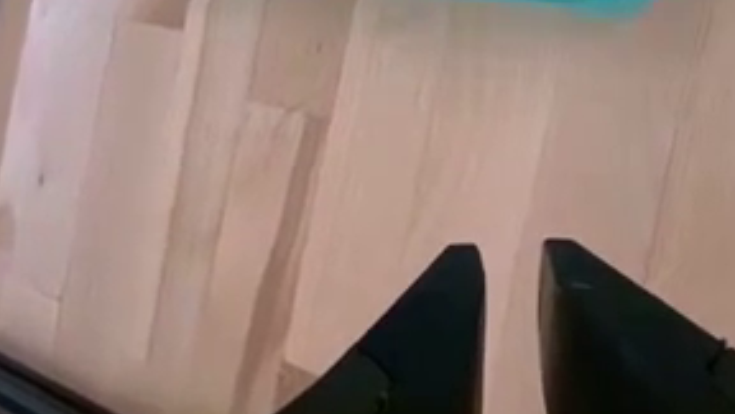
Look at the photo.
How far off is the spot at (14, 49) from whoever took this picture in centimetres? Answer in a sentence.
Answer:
Its depth is about 46.5 centimeters.
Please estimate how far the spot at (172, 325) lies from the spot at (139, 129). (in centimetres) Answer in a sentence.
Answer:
My estimate is 9.8 centimeters.
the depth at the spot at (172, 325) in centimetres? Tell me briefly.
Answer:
40.7 centimeters, roughly.
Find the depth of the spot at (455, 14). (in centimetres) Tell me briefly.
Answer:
32.5 centimeters.
